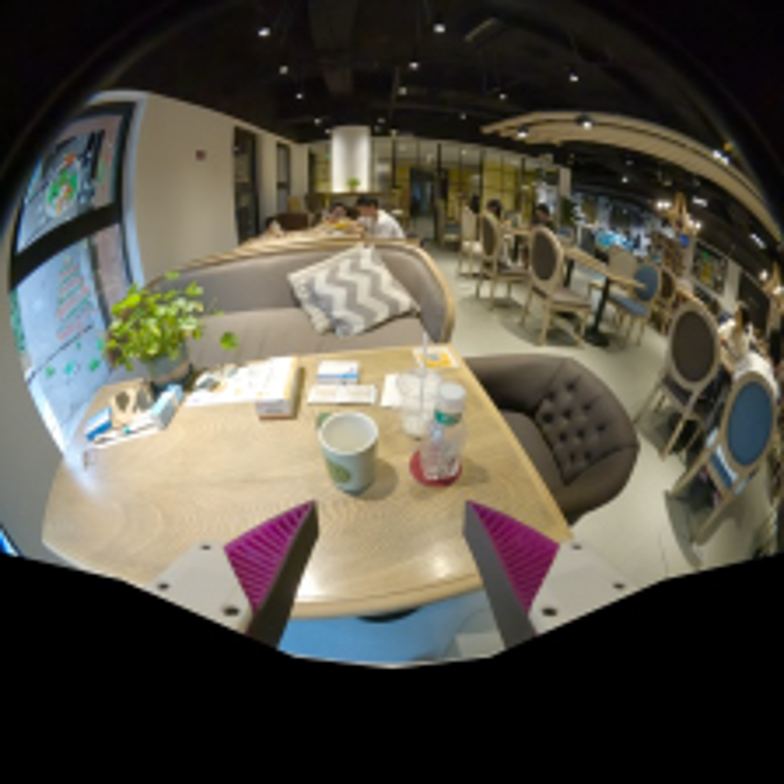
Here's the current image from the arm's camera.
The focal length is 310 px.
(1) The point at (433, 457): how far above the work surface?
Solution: roughly 0.053 metres
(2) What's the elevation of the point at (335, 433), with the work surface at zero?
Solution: roughly 0.070 metres
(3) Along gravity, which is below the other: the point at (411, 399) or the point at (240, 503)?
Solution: the point at (240, 503)
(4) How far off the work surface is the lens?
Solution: roughly 0.415 metres
